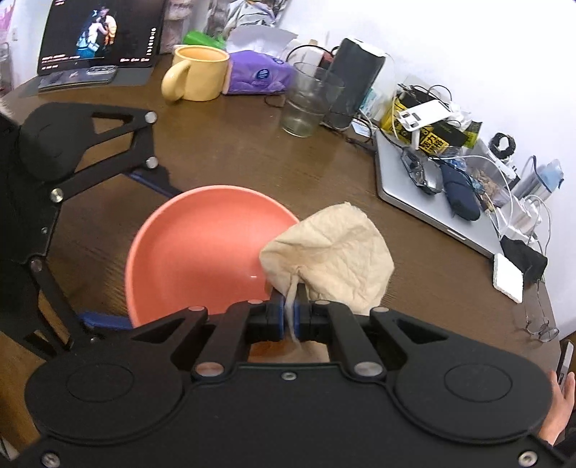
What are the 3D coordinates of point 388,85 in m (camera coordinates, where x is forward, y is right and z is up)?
(0.554, 0.242, 0.352)

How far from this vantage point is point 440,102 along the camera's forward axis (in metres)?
0.476

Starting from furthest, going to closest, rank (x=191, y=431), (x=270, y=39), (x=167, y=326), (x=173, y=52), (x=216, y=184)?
(x=173, y=52) → (x=270, y=39) → (x=216, y=184) → (x=167, y=326) → (x=191, y=431)

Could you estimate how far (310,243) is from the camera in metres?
0.142

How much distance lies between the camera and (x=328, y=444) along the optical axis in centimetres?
3.5

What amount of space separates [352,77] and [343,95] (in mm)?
38

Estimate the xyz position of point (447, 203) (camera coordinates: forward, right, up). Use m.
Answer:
(0.428, 0.287, 0.049)

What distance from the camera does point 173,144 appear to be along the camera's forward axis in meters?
0.314

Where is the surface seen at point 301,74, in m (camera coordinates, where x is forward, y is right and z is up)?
(0.346, 0.017, 0.227)

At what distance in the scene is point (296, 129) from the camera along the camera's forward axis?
1.362ft

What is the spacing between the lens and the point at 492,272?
0.395m

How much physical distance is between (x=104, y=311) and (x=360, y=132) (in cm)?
53.6

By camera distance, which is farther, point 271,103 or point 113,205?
point 271,103

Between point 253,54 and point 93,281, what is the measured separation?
447mm

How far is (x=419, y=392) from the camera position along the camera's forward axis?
4.4cm

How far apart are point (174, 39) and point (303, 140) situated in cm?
44.6

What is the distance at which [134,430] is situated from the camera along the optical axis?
1.28 inches

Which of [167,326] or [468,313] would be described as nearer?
[167,326]

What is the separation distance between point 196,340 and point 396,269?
287 millimetres

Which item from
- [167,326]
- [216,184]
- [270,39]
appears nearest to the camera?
[167,326]

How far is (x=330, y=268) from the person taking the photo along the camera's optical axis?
145 millimetres

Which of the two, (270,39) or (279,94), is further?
(279,94)

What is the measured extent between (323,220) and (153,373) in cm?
11.5
